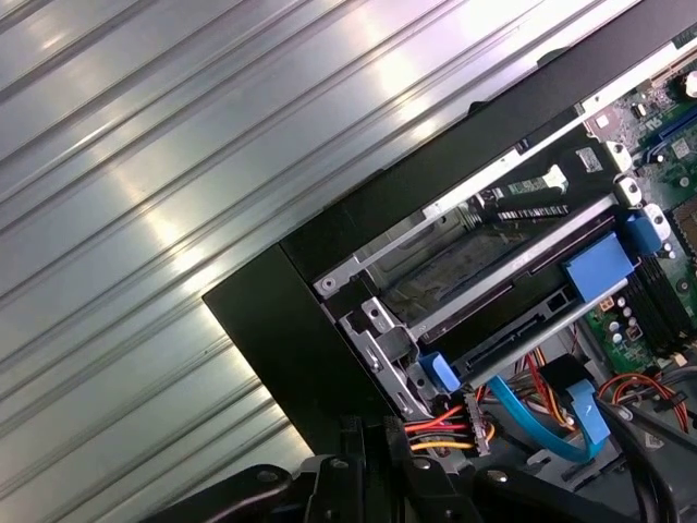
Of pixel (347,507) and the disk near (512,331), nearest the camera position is pixel (347,507).
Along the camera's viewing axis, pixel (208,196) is 0.326 meters out.
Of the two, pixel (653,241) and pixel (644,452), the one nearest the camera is pixel (653,241).
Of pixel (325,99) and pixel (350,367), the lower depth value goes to pixel (350,367).
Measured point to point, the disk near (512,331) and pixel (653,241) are 0.069 meters apart.
